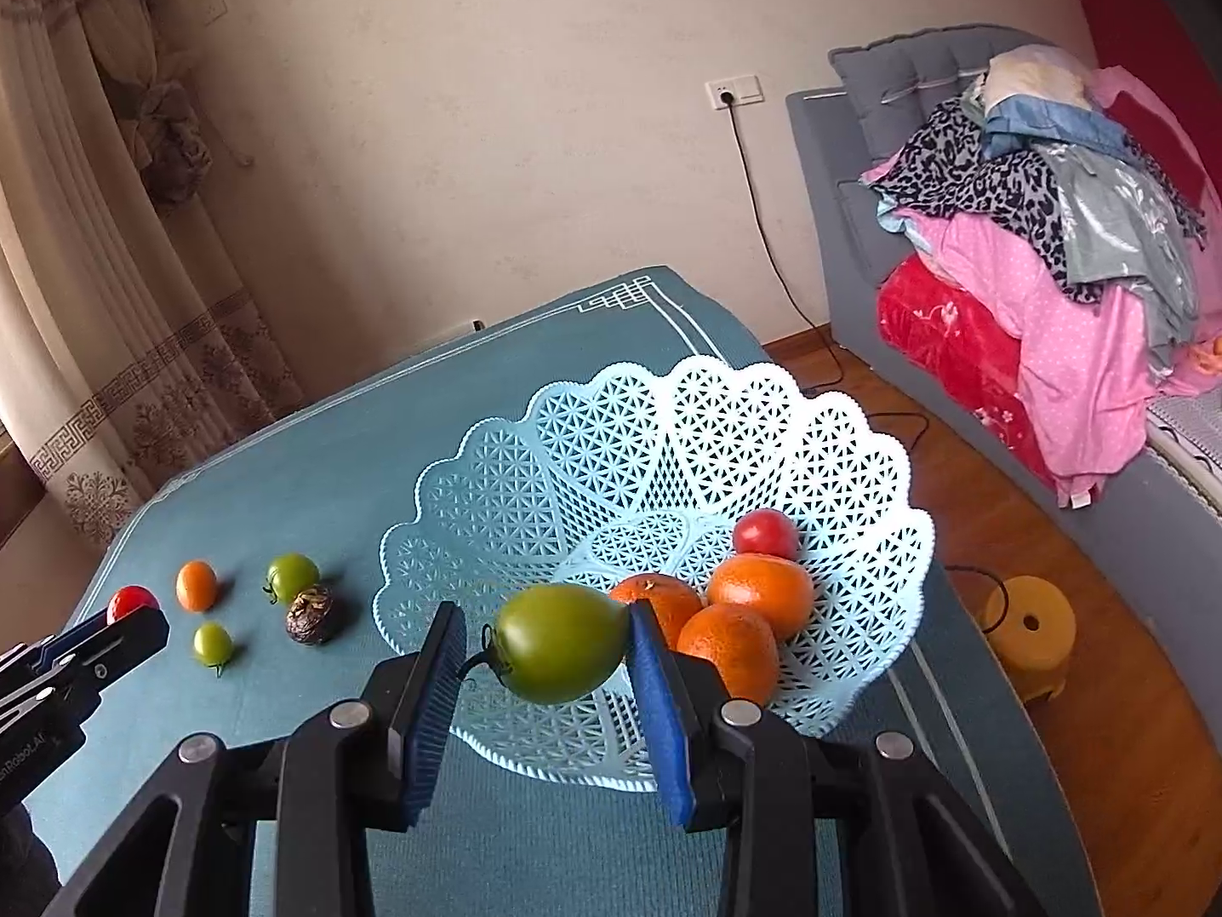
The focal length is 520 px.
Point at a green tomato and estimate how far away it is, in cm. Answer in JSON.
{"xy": [556, 643], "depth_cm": 10.4}
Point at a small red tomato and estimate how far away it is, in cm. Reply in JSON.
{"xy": [764, 531], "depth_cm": 20.0}
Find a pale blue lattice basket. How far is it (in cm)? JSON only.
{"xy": [632, 470], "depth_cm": 27.5}
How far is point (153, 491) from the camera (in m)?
0.758
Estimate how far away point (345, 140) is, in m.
1.139
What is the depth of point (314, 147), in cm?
113.2
